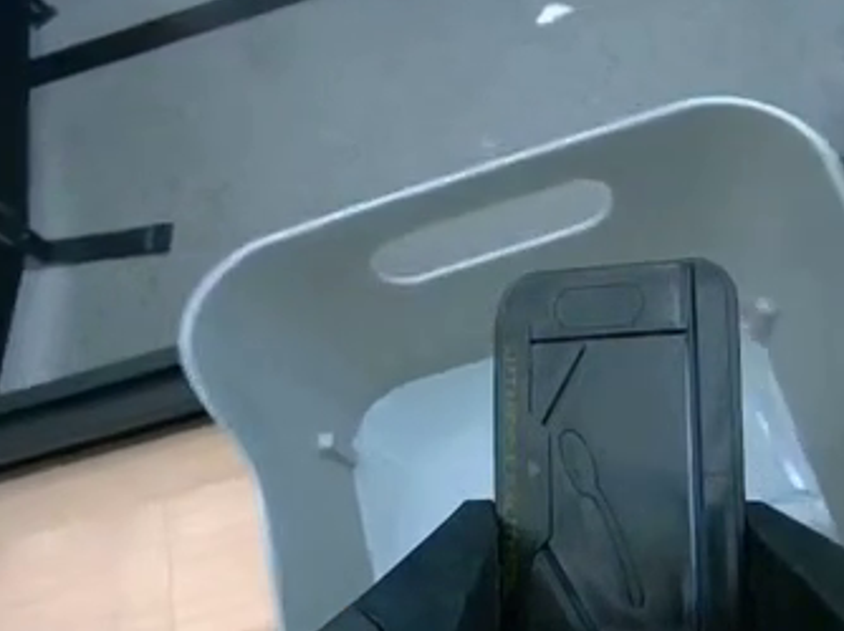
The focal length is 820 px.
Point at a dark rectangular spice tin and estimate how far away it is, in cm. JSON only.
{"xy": [620, 485], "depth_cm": 9.7}
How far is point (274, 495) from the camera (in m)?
0.18
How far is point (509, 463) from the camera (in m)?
0.10
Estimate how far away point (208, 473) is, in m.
0.25
